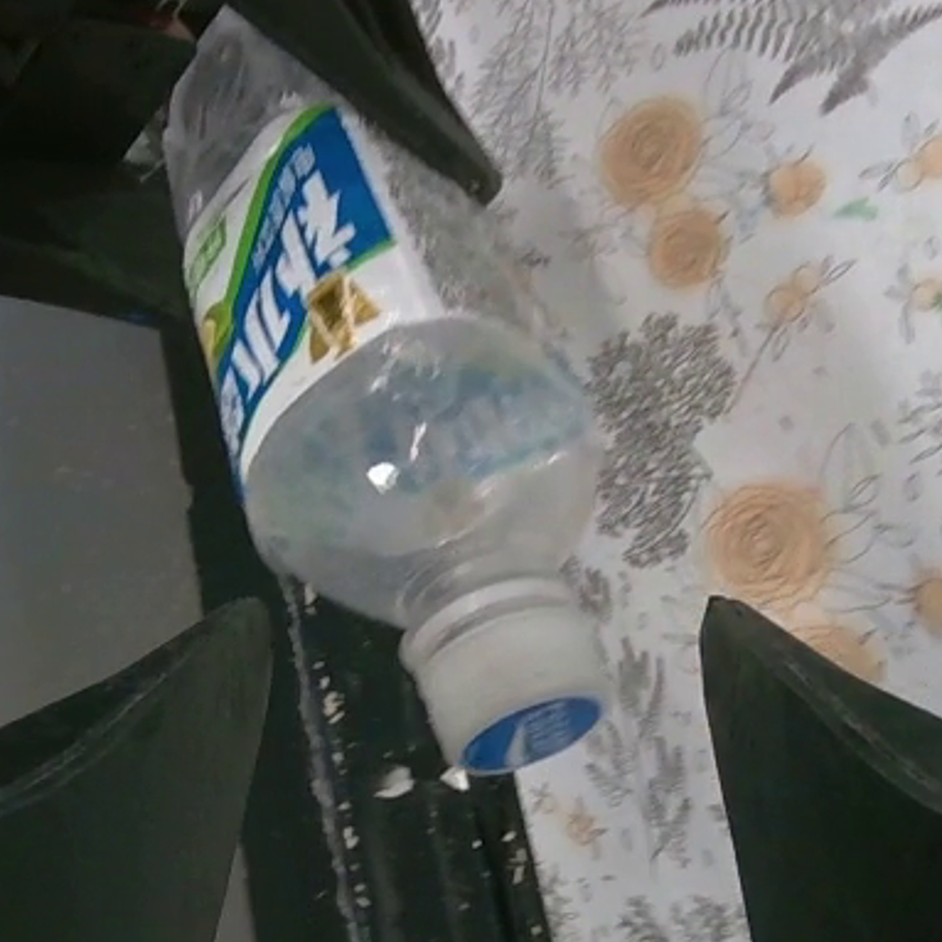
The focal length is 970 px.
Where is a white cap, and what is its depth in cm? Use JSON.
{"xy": [507, 662], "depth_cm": 15.1}
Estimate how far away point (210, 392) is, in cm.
45.6
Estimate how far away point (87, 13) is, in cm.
20.3
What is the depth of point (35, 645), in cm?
50.5
